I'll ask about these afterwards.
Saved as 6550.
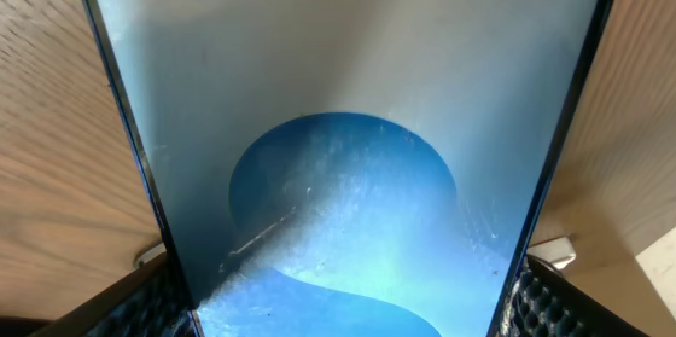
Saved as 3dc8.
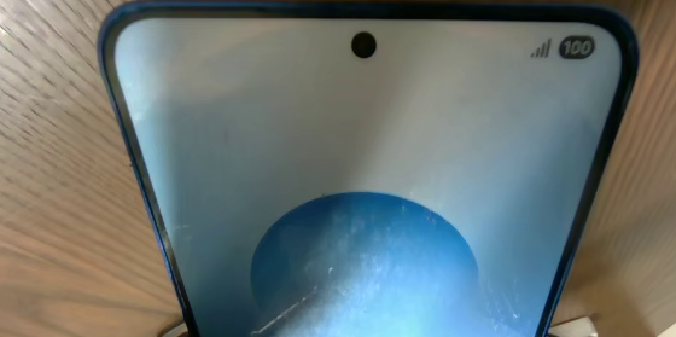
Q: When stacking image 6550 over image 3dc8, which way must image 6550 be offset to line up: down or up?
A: down
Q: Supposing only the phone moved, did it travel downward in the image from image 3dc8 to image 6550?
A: no
